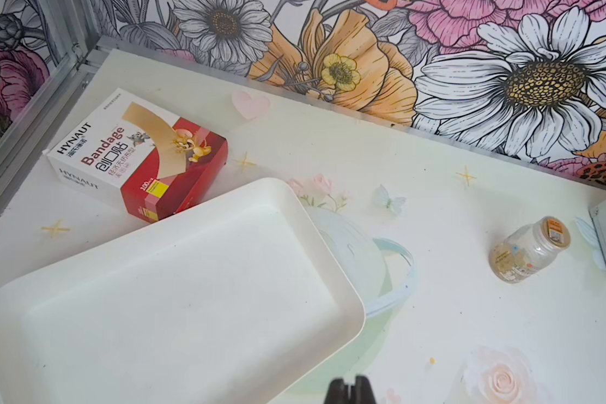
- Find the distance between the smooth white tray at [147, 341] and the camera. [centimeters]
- Its depth is about 33.0 cm.
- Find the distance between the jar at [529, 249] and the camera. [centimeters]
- Its depth is about 43.7 cm.
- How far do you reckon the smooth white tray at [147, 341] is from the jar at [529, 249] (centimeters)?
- ~41.3 cm
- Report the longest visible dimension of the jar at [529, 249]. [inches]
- around 4.0 in
